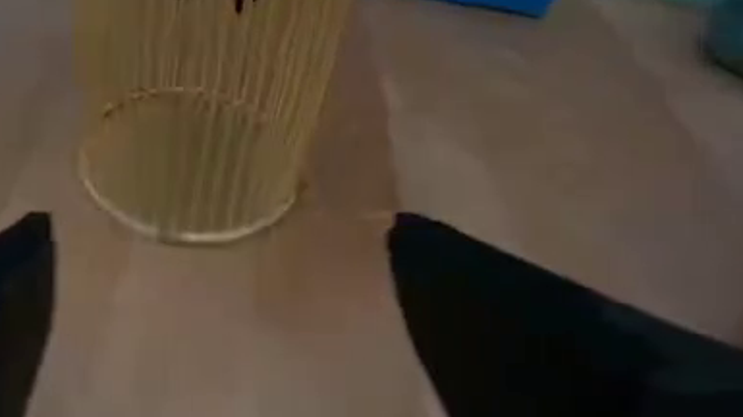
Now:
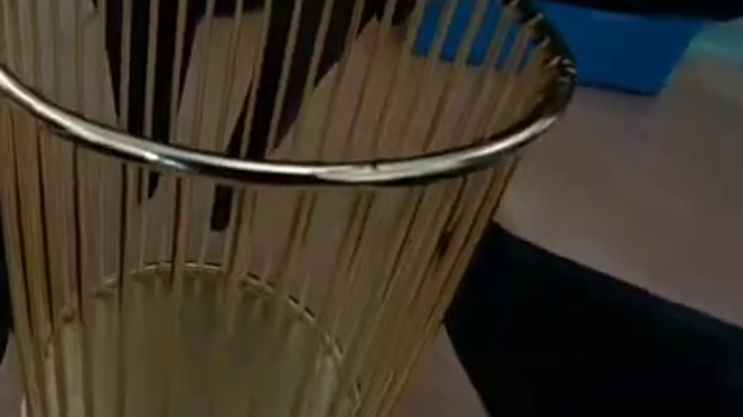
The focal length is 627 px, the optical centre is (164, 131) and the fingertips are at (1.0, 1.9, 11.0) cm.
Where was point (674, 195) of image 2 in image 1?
[531, 95]
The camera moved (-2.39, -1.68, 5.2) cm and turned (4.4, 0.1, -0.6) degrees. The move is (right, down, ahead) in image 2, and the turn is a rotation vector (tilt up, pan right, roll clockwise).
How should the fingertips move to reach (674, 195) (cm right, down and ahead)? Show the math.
In image 1: (531, 95)
Lens distortion: small
Without the rotation = (531, 95) rotated by (-4.4, -0.1, 0.6) degrees = (529, 147)
Parallax in x = 529 - 674 = -145 px
Pixels from centre = 529 - 164 = 365 px
Depth = (focal length * move right - pixels from centre * move ahead) / parallax = (627 * (-2.39) - 365 * 5.2) / (-145) = (-1498.53 - 1898) / (-145) = -3396.53 / (-145) = 23.4 cm
Right of the camera ~ 19.3 cm
Down from the camera ~ 2.4 cm
Offset = (right, down, depth) - fingertips = (19.3, 2.4, 23.4) - (1.0, 1.9, 11.0) = (18.3, 0.5, 12.4) cm
Between the fingers? no
